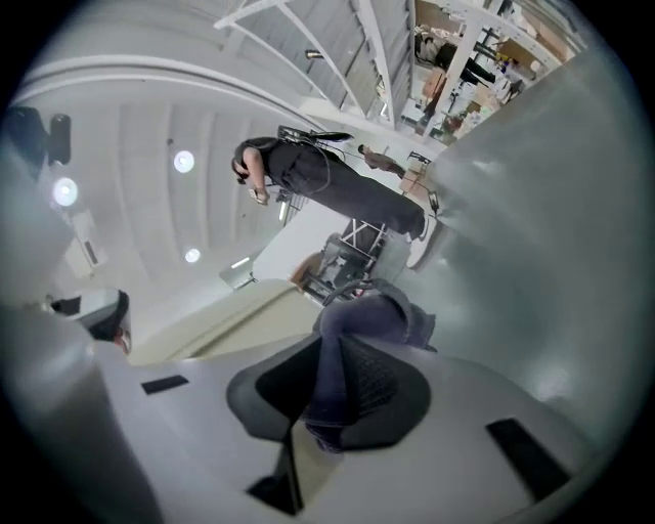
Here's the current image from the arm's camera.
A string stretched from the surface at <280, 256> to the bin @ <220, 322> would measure 4.78 m.
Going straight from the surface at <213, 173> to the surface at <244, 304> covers 6.40 m.
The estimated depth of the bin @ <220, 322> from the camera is 0.12 m.
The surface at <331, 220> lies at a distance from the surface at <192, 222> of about 5.14 m.
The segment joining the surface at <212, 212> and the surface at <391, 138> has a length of 6.35 m.
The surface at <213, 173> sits 4.25 m from the camera.
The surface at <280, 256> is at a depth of 4.69 m.
